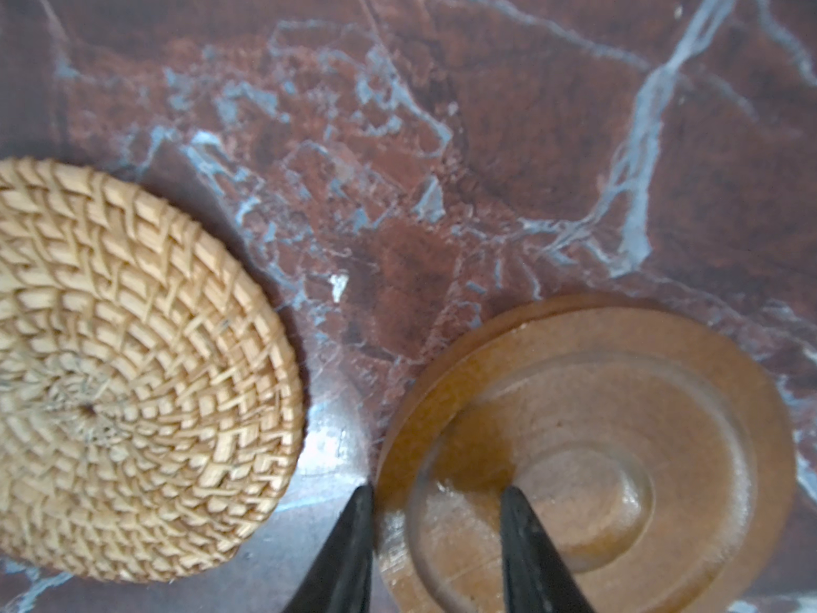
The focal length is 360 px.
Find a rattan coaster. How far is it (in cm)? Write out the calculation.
Position in the image: (121, 385)
Edges: (122, 181), (122, 580)
Size in pixels = 580 - 181 = 399 px
True size ≈ 10.4 cm
Distance from the camera = focal length × true size / size in pixels = 360 × 10.4 / 399 = 9.4 cm
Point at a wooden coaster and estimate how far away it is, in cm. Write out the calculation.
Position in the image: (601, 405)
Edges: (382, 452), (793, 455)
Size in pixels = √((793 - 382)² + (455 - 452)²) = 411 px
True size ≈ 10.4 cm
Distance from the camera = focal length × true size / size in pixels = 360 × 10.4 / 411 = 9.1 cm
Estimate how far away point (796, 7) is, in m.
0.074
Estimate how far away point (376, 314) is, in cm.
8.9
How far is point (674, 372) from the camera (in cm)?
8.3
